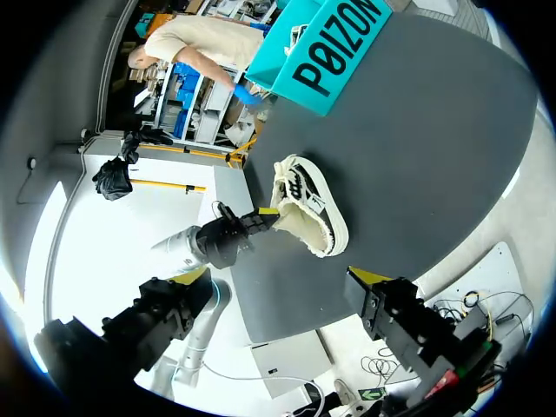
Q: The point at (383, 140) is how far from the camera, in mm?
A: 273
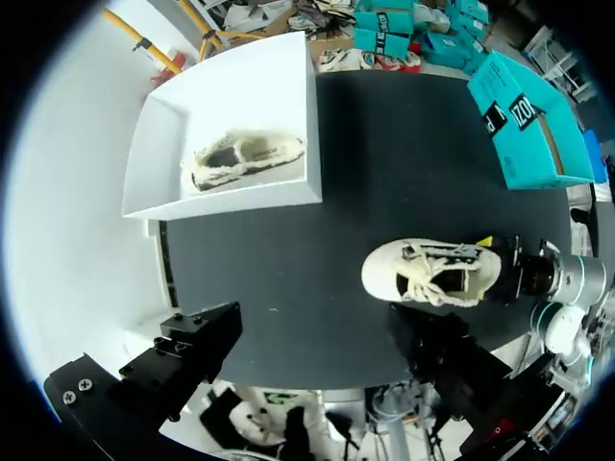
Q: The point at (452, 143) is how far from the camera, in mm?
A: 308
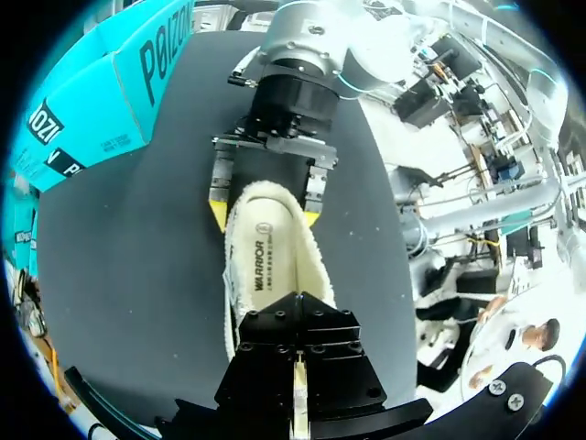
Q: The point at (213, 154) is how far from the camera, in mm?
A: 223
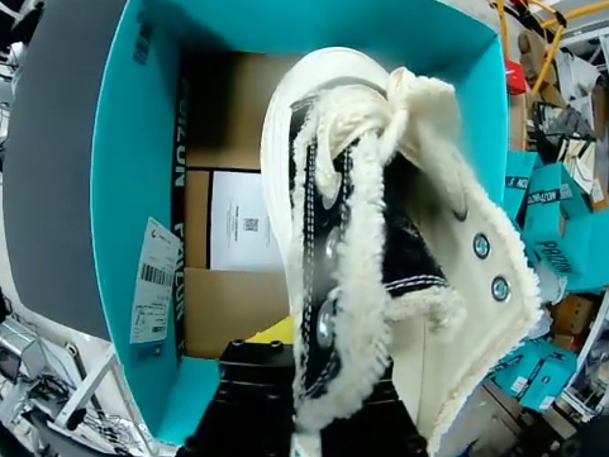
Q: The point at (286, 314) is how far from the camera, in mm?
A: 324
